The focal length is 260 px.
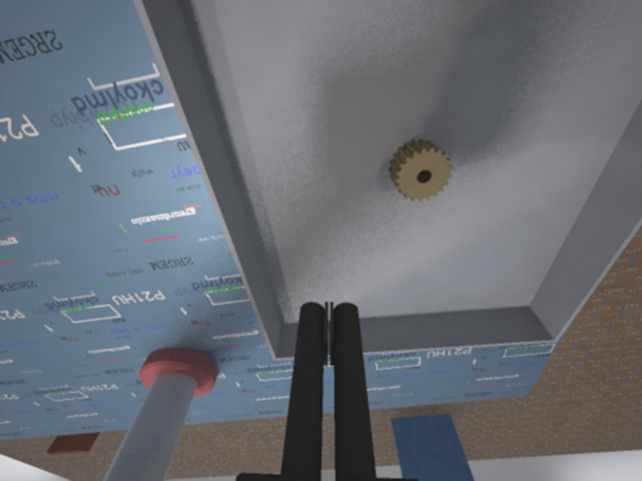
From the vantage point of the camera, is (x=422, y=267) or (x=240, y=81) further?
(x=422, y=267)

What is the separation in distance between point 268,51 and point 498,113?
0.144m

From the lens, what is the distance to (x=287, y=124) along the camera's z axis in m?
0.167

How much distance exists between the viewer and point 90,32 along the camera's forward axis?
0.142 m

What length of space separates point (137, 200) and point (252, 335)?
0.184 m

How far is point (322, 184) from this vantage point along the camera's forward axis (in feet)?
0.627

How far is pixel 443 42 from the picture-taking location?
14.3cm

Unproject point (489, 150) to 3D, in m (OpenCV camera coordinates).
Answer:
(0.115, -0.061, 0.178)

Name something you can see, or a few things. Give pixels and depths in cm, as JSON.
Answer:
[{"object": "gear", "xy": [416, 163], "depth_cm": 16.0}, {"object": "tray", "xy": [381, 83], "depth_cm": 15.4}]

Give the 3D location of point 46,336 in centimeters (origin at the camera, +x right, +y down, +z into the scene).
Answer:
(-31.6, 11.0, 30.0)

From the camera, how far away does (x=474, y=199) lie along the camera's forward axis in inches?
7.84

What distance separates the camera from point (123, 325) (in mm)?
289

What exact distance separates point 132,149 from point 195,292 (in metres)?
0.140

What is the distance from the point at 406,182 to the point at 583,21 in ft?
0.392

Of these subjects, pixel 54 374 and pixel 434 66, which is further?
pixel 54 374

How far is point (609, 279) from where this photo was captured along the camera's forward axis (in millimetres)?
1497

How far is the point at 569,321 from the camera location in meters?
0.226

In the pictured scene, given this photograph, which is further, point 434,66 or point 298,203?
point 298,203
